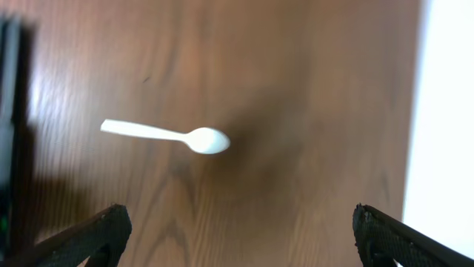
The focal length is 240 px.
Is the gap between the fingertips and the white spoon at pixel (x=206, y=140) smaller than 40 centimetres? Yes
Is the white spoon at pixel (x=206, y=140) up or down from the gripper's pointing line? Down
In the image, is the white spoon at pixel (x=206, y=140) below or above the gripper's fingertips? Above
